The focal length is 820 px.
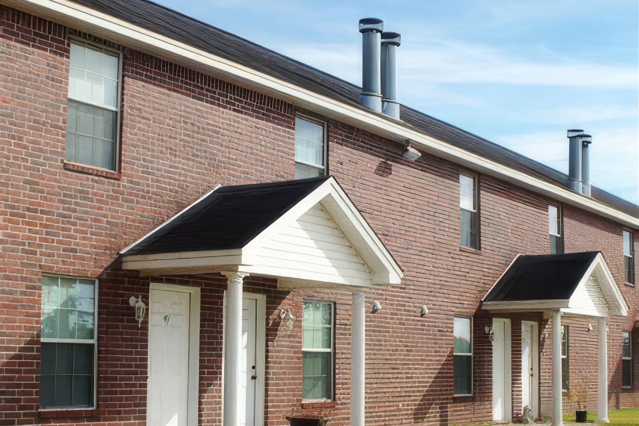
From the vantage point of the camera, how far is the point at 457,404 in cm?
1770

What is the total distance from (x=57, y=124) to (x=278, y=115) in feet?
14.2

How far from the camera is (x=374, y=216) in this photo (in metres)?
15.6

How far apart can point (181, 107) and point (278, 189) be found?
1.99 m

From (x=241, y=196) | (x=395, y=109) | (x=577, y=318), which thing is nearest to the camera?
(x=241, y=196)

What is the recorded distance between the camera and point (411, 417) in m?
16.2

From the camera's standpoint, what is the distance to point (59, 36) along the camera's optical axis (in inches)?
406

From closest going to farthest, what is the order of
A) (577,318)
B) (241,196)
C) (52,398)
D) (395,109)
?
1. (52,398)
2. (241,196)
3. (395,109)
4. (577,318)

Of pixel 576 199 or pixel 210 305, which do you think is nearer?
pixel 210 305

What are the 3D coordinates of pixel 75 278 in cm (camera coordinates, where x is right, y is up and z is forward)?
(-305, -82, 1027)

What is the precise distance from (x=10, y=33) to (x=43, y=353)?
3842mm

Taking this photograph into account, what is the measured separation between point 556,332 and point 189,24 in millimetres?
9764

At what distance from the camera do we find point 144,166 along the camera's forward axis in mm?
11297

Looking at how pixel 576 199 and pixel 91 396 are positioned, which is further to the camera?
pixel 576 199

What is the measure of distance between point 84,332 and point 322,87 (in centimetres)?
735

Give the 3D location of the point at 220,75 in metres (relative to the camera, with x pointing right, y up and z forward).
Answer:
(-1.50, 2.10, 12.49)

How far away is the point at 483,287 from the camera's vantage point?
62.1 feet

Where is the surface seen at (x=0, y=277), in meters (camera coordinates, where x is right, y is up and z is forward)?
(-3.65, -0.74, 9.38)

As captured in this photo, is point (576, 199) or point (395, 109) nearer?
point (395, 109)

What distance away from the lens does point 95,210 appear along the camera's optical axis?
10.5 meters

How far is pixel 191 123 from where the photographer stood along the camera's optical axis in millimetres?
12070

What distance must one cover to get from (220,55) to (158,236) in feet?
10.2

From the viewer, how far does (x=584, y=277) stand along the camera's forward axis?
1759 cm
